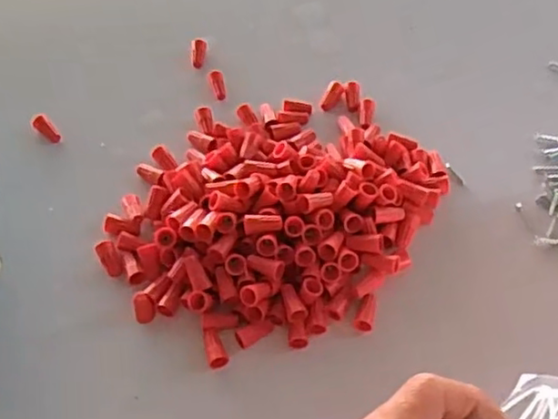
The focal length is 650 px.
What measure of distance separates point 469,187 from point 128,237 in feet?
0.756

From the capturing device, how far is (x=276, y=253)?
0.386 m

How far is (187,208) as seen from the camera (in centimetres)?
40.9

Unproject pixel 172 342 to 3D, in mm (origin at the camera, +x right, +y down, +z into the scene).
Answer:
(-63, 78, 384)

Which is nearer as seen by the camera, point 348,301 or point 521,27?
point 348,301

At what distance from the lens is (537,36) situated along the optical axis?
20.80 inches

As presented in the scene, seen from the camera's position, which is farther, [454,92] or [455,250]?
[454,92]

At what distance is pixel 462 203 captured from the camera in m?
0.439

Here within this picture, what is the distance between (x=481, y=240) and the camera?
42.3cm

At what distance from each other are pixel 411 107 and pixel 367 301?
0.171 m

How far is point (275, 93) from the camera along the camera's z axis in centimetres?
50.1

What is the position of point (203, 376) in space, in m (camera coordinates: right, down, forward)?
(-0.043, 0.095, 0.370)

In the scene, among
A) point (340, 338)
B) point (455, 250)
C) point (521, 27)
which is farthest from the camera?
point (521, 27)

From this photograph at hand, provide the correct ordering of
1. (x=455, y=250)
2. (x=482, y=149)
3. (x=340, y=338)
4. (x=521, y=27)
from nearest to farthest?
(x=340, y=338) → (x=455, y=250) → (x=482, y=149) → (x=521, y=27)

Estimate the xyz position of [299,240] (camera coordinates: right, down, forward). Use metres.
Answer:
(0.013, 0.019, 0.392)

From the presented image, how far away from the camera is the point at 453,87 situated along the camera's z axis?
502 mm

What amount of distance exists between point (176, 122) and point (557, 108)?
0.930ft

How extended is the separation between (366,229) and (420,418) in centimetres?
14.8

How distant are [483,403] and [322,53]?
0.318 meters

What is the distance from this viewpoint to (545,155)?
0.454m

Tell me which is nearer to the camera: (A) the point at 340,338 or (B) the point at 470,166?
(A) the point at 340,338

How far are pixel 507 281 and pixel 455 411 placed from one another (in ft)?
0.464

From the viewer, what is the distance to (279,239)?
0.394 m
